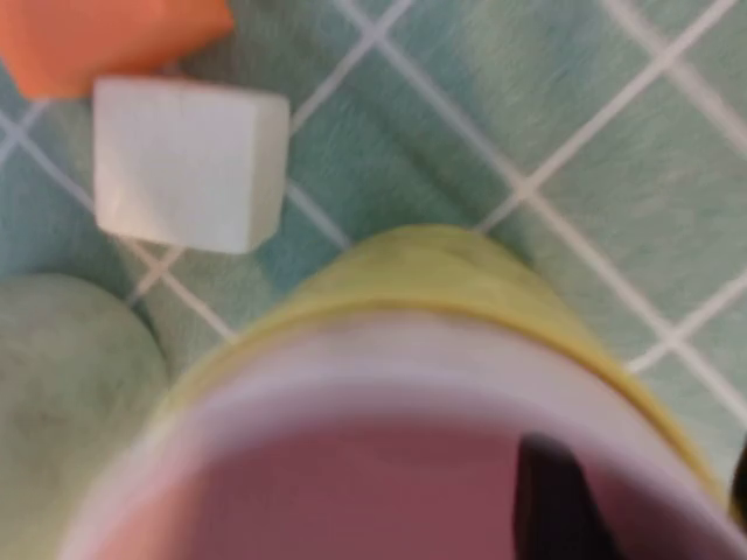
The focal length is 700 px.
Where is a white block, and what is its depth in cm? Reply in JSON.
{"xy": [190, 156], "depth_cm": 15.2}
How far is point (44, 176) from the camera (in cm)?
20.7
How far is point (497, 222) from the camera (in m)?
0.191
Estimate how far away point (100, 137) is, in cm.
15.4
